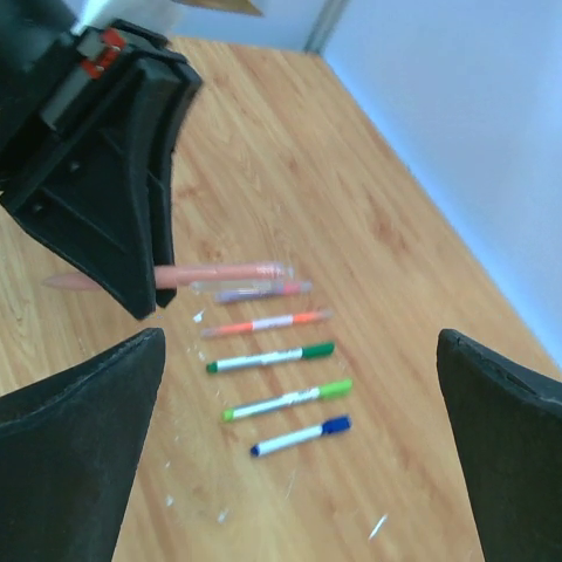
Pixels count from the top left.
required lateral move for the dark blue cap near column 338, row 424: Right
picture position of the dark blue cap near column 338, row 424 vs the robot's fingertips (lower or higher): Lower
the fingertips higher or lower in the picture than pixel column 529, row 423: Higher
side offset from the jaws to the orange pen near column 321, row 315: 26mm right
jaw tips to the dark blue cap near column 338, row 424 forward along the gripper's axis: 93mm
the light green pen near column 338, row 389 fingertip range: 326mm
